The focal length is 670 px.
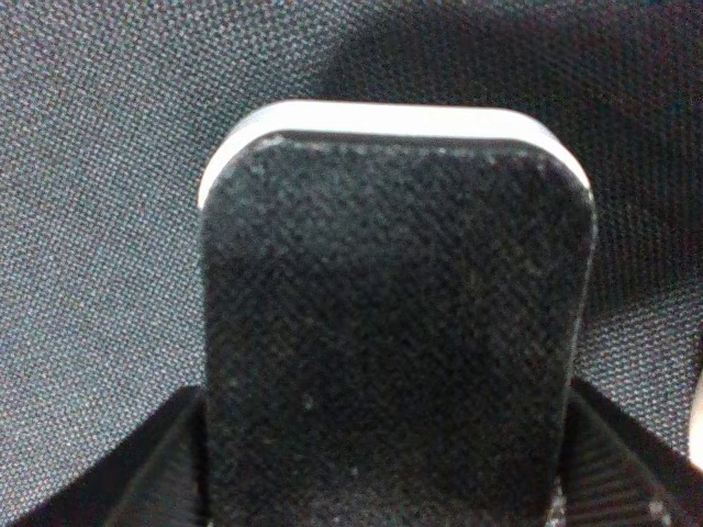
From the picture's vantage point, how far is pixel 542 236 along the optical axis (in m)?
0.09

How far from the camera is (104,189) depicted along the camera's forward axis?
153 millimetres

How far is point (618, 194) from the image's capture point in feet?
0.48

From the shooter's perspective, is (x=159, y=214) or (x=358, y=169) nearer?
(x=358, y=169)

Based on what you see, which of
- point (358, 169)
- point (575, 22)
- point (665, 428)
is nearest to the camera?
point (358, 169)

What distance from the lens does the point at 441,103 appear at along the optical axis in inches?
5.61

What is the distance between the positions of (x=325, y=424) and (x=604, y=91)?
0.298 feet

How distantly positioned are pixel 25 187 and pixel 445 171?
4.26 inches

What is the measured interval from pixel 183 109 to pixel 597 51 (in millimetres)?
87

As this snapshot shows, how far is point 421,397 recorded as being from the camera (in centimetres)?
9.8

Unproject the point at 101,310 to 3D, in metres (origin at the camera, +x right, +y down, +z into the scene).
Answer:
(-0.061, 0.012, 0.164)

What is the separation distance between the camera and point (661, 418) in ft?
0.54

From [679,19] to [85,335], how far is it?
0.15 metres

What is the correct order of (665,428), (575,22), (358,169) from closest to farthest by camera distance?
(358,169) < (575,22) < (665,428)

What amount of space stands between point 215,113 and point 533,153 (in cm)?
8.0

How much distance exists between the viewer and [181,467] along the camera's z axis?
0.10m

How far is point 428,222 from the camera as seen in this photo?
91 mm

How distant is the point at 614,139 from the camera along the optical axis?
0.14 meters

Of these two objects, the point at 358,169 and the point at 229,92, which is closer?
the point at 358,169

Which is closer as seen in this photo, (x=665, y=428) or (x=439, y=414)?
(x=439, y=414)

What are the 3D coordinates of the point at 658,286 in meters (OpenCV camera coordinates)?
(0.070, 0.006, 0.153)

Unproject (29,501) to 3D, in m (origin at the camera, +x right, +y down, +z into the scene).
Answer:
(-0.089, 0.066, 0.186)

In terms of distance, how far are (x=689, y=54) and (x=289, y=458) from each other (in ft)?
0.36
